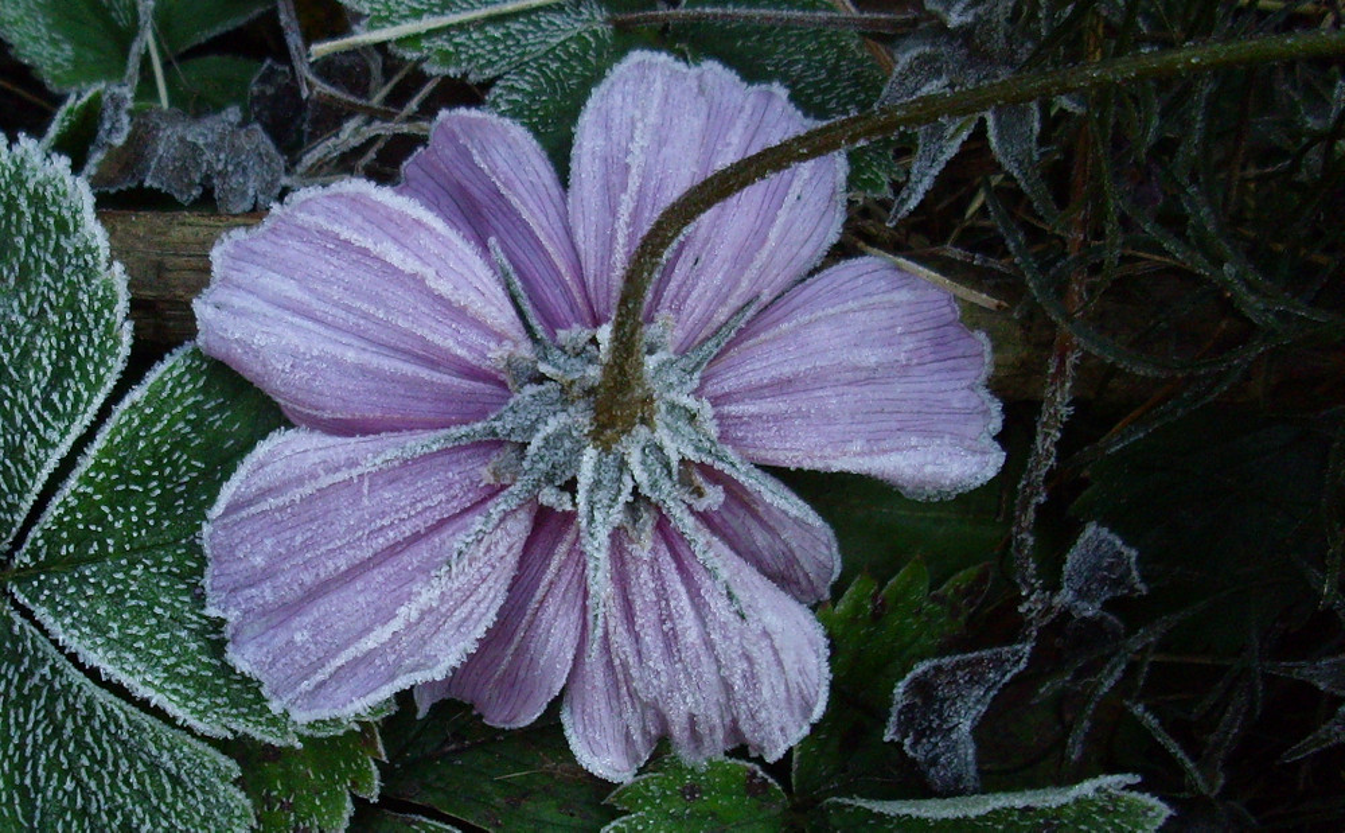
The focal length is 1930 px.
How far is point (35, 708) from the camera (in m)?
0.190
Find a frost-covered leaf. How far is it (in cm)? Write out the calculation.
Pixel: (154, 545)
Edges: (148, 699), (167, 359)
Size in the image = sqrt((167 - 148)^2 + (699 - 359)^2) = 341 px
Actual size ≈ 3.3 cm
Depth = focal length * actual size / size in the image = 1930 * 3.3 / 341 = 18.7 cm
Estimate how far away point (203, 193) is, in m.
0.211
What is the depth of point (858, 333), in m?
0.188
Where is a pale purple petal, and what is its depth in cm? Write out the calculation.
Pixel: (359, 314)
Edges: (214, 273), (521, 341)
Size in the image = sqrt((521 - 214)^2 + (341 - 273)^2) = 314 px
Actual size ≈ 2.9 cm
Depth = focal length * actual size / size in the image = 1930 * 2.9 / 314 = 17.8 cm
